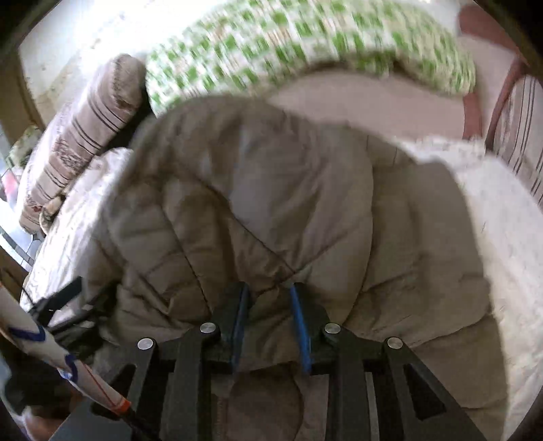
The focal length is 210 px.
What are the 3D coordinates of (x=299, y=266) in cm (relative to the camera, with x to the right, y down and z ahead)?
(1.8, 1.9, 12.0)

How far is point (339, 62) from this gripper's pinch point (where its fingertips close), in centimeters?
35.8

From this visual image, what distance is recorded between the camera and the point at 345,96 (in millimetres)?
299

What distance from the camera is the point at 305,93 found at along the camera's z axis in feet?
0.990

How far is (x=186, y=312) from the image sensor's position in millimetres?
116

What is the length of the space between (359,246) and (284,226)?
0.046 m

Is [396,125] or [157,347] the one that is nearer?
[157,347]

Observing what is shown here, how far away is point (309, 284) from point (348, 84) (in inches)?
14.28

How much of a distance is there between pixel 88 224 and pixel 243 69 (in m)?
0.436

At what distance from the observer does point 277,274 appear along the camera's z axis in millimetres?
121

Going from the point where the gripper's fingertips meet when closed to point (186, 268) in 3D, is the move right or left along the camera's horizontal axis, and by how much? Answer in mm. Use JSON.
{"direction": "left", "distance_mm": 52}

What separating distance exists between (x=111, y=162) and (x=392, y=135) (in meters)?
0.691

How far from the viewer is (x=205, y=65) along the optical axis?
0.262 m

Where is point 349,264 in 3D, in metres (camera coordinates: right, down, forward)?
(0.046, 0.017, 0.111)

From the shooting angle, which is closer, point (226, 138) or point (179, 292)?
point (179, 292)

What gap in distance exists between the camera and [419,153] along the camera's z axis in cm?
29.8

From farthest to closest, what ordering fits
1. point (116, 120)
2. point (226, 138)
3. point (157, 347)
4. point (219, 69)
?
1. point (116, 120)
2. point (219, 69)
3. point (226, 138)
4. point (157, 347)

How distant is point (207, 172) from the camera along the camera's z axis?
0.139 m

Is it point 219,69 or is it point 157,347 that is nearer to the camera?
point 157,347

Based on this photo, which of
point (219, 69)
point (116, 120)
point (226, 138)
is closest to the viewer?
point (226, 138)

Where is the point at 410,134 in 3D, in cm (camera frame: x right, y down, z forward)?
(28.9, -20.3, 31.6)

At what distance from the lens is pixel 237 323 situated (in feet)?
0.268

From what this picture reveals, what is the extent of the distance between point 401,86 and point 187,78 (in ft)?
1.313

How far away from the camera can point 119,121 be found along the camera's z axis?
0.394 m

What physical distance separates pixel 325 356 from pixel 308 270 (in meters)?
0.057

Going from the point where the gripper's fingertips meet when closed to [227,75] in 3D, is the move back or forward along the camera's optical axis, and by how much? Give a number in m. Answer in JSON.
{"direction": "forward", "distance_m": 0.133}

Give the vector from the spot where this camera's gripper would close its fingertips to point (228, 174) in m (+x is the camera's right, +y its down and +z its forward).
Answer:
(-0.028, -0.078, 0.009)
